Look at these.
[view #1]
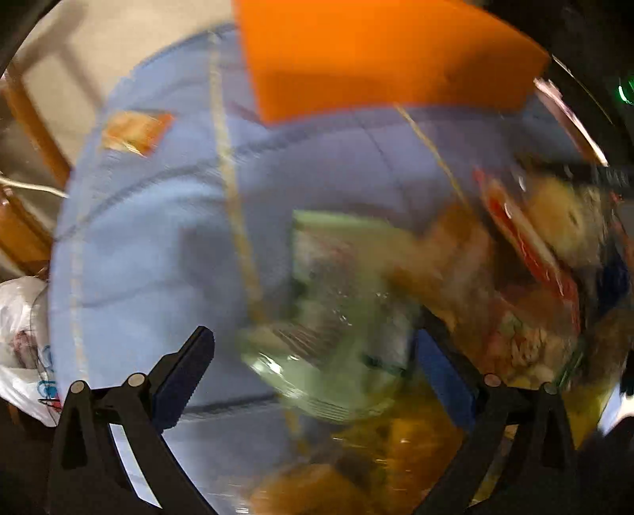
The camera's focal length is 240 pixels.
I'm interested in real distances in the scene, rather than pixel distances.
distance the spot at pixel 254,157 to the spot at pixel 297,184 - 4.2 cm
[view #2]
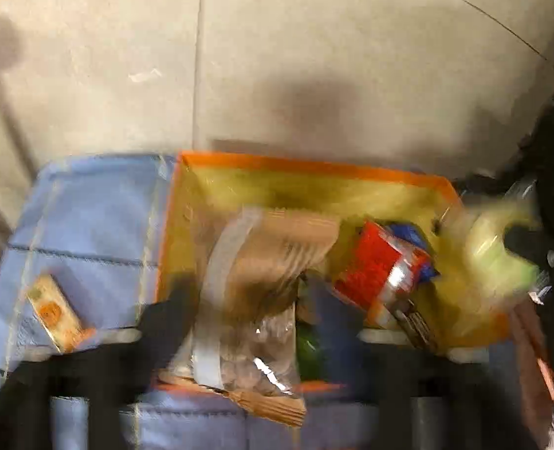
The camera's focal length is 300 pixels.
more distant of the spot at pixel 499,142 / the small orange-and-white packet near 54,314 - the spot at pixel 499,142
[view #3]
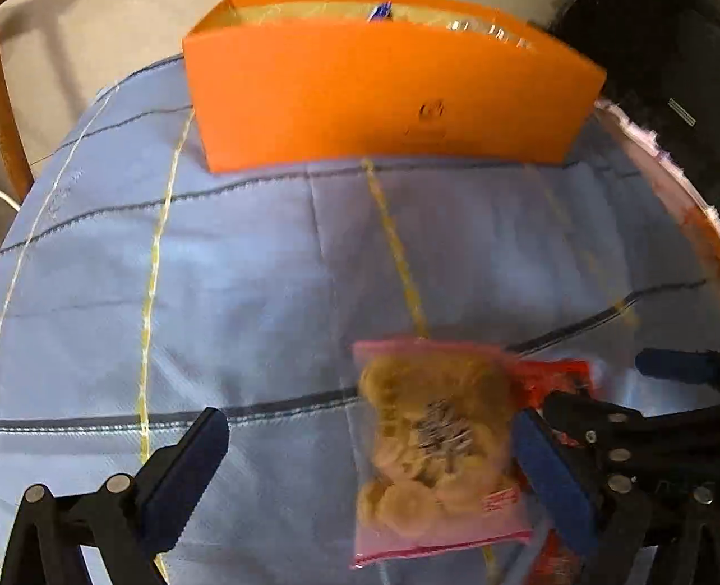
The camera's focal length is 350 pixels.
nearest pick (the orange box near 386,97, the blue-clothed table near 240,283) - the blue-clothed table
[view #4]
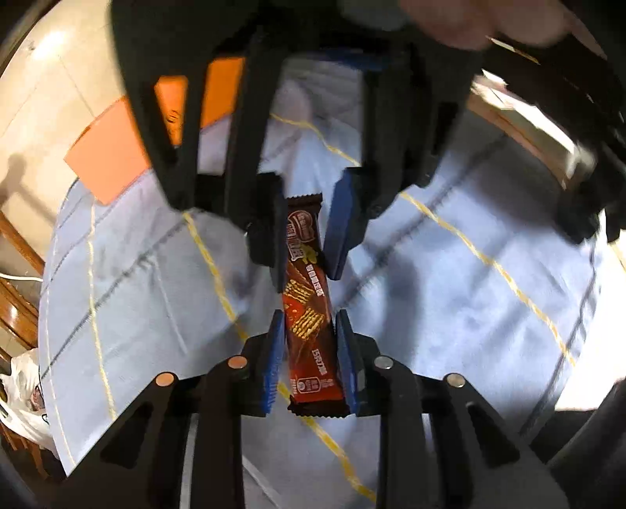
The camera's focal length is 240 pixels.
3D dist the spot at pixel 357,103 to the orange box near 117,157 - 34.6 cm
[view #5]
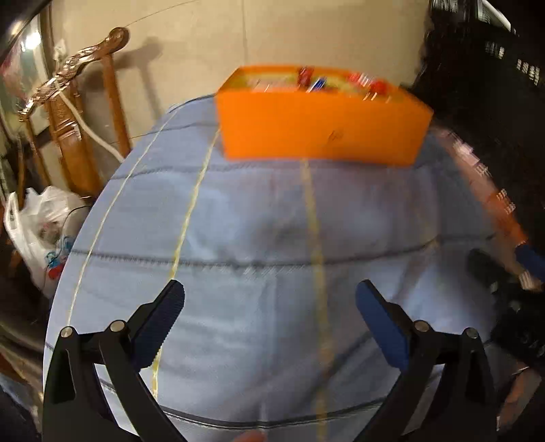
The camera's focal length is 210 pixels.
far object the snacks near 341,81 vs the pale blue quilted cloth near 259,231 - the snacks
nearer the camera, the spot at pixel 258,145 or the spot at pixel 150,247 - the spot at pixel 150,247
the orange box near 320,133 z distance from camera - 27.8 cm
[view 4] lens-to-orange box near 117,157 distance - 24.3 cm
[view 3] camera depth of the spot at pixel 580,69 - 18.6 cm
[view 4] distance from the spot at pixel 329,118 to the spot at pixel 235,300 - 22.7 cm
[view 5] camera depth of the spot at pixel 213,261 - 22.6 cm
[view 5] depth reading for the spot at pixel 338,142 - 28.8 cm
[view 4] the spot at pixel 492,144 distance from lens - 19.6 cm
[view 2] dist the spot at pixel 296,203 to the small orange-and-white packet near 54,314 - 30.1 cm
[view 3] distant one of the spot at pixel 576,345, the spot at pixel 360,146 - the spot at pixel 360,146
